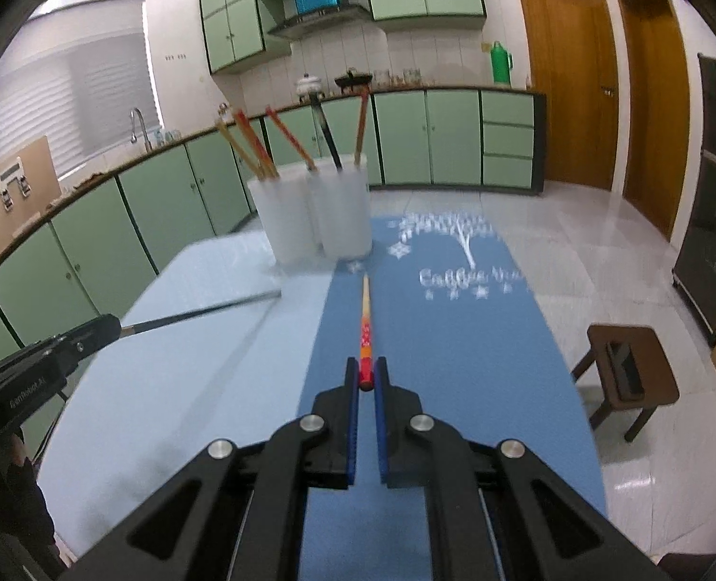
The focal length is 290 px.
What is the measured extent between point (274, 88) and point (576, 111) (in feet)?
9.219

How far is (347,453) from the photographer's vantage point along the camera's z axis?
0.226 ft

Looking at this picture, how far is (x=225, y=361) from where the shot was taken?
27.2cm

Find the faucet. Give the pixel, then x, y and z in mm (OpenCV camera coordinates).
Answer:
(146, 139), at (-1492, -1066, 1447)

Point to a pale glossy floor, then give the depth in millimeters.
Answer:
(603, 232), 1306 millimeters

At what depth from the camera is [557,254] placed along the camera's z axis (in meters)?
1.191

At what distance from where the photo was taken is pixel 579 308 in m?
0.903

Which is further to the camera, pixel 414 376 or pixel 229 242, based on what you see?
pixel 229 242

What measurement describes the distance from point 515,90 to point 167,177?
2.210 metres

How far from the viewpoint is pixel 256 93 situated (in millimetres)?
2372

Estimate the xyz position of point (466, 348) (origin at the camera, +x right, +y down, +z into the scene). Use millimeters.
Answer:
(95, 51, 241)

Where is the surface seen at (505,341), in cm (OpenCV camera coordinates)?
(13.3, 4.6, 23.8)

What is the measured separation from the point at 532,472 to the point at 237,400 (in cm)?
23.9

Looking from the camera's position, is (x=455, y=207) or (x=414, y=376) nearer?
(x=414, y=376)

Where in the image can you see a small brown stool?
[626, 370]

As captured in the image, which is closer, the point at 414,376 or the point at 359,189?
the point at 414,376

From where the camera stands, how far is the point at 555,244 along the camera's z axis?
126.4 cm

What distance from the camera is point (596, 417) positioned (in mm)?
474

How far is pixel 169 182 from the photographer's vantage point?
133.5 cm

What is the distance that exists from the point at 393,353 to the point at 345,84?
2.366 m
